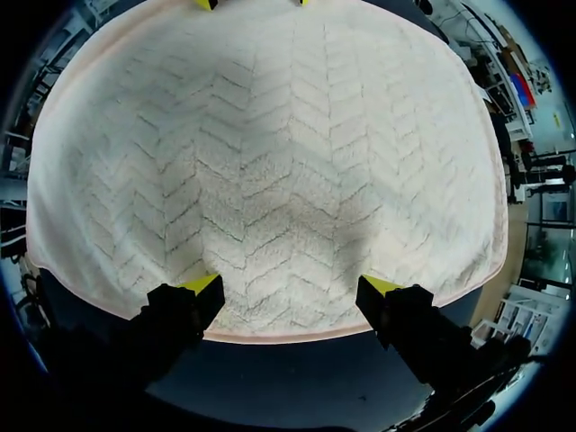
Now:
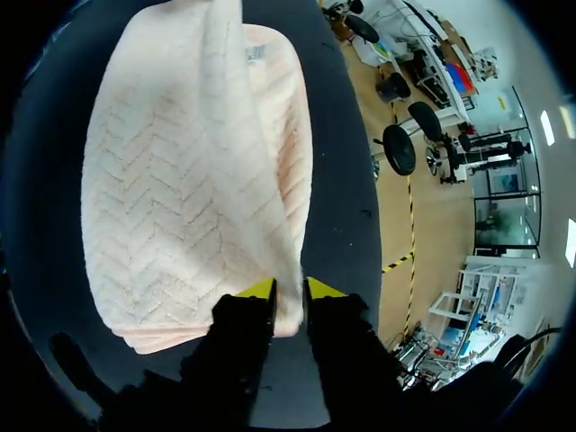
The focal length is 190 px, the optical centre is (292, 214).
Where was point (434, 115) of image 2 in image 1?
[505, 128]
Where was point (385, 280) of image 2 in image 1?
hidden
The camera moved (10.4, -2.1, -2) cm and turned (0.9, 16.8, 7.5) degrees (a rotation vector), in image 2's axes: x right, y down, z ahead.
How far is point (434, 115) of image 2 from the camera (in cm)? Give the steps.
Match in image 1: (505, 128)
Lens distortion: too large to triangulate
Depth ≈ 72.5 cm
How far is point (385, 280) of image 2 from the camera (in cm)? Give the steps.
Match in image 1: hidden, so can't triangulate
Depth ≈ 133.2 cm
